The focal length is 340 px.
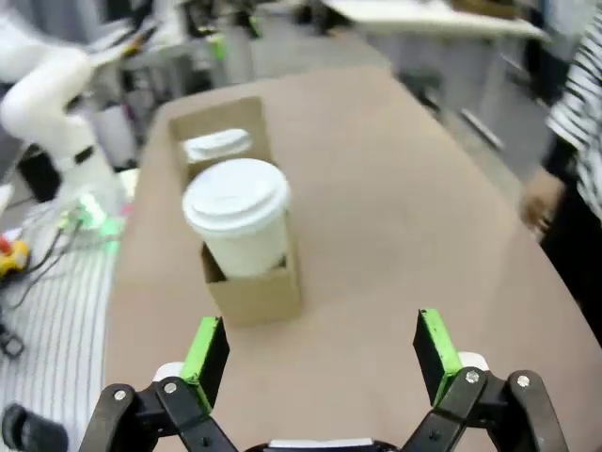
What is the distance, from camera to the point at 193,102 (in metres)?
0.803

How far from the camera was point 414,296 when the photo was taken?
1.257ft

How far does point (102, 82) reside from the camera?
1.845 meters

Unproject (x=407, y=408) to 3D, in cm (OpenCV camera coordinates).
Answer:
(10.5, 17.3, 29.8)

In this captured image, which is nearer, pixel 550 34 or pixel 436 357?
pixel 436 357

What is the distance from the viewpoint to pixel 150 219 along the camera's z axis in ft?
1.695

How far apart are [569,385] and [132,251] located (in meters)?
0.611

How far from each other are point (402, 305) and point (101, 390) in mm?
495

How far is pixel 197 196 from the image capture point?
28.4cm

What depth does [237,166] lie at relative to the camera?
30.6cm

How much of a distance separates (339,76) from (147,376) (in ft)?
2.598

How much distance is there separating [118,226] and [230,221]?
566mm

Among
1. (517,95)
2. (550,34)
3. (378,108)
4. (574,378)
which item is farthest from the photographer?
(517,95)

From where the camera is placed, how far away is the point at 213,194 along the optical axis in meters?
0.284

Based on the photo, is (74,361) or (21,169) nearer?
(74,361)

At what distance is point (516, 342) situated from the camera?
1.060ft

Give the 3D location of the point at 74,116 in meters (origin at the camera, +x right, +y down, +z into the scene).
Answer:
(-0.486, -0.251, 0.593)

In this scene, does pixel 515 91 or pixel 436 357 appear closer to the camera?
pixel 436 357

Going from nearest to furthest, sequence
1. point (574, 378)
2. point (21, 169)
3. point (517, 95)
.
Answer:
point (574, 378)
point (21, 169)
point (517, 95)

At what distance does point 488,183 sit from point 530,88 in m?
2.868

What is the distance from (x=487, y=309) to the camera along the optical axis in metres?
0.357

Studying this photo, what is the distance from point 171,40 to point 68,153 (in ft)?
4.999

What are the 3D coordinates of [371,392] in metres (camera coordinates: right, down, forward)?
(0.070, 0.159, 0.315)
